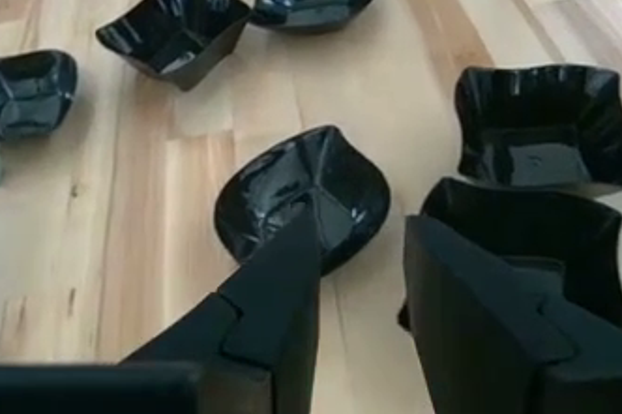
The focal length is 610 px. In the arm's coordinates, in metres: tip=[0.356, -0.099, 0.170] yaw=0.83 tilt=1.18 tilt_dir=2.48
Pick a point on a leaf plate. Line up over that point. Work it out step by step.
Leaf plate: pixel (308, 195)
Going straight down, the gripper lands: below the picture
Error right in the picture ≈ -0.039 m
Error up in the picture ≈ 0.151 m
Picture right, in the arm's axes = (cos(yaw), sin(yaw)) = (cos(0.83), sin(0.83)) = (0.675, 0.738)
Picture up, in the arm's axes = (-sin(yaw), cos(yaw)) = (-0.738, 0.675)
Move = error right × picture right + error up × picture up = -0.039 × (0.675, 0.738) + 0.151 × (-0.738, 0.675) = (-0.138, 0.073) m
New position = tip + move = (0.356, -0.099) + (-0.138, 0.073) = (0.218, -0.026) m
Length of the move = √((-0.138)² + 0.073²) = 0.156 m
Lined up before moving (within 0.02 m)? 0.156 ≥ 0.02, so no
